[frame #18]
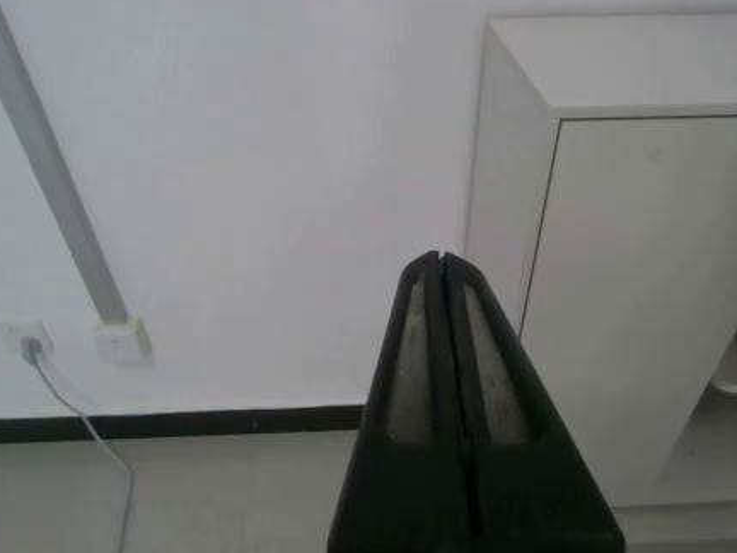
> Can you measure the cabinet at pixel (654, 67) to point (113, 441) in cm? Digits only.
104.1
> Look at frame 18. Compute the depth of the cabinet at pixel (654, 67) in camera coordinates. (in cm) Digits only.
46.0
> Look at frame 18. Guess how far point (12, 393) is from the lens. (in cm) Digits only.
98.3
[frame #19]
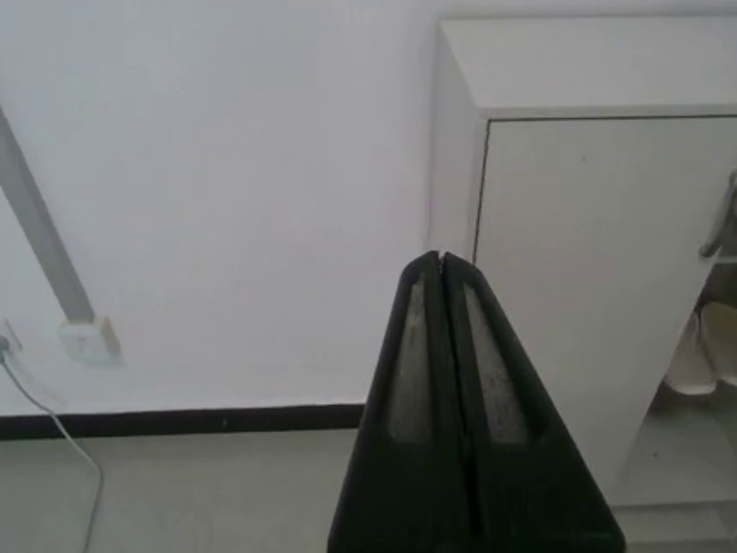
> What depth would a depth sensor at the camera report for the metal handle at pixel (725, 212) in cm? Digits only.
46.7
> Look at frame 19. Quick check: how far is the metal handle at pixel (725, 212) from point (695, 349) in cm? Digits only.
33.9
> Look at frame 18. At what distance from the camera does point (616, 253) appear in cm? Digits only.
47.6
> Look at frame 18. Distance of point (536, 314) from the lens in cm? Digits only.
51.0
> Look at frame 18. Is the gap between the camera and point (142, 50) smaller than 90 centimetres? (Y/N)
Y
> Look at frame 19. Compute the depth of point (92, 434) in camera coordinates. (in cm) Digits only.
105.5
